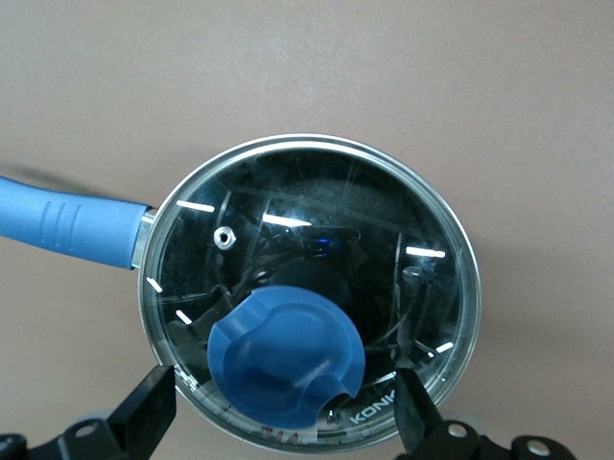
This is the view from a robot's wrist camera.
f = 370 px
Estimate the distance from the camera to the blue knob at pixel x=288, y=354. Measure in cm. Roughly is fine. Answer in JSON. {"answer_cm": 14}
